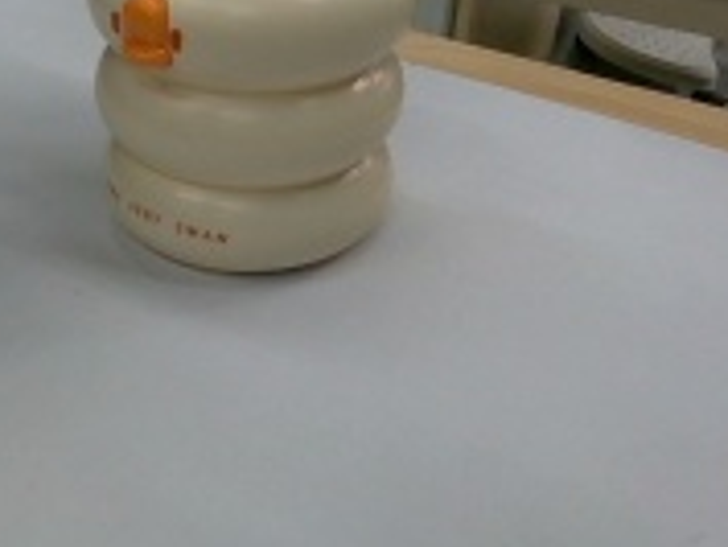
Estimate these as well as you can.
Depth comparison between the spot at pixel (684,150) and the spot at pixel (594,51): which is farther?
spot at pixel (594,51)

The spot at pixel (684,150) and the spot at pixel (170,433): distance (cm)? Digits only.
27

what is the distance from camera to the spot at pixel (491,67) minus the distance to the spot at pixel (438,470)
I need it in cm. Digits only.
27

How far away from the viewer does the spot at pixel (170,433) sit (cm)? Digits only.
24

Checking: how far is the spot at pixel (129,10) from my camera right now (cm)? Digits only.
24

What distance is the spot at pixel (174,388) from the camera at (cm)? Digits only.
25

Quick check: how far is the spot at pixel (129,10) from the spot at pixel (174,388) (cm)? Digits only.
11

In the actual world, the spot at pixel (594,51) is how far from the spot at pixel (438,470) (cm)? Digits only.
192

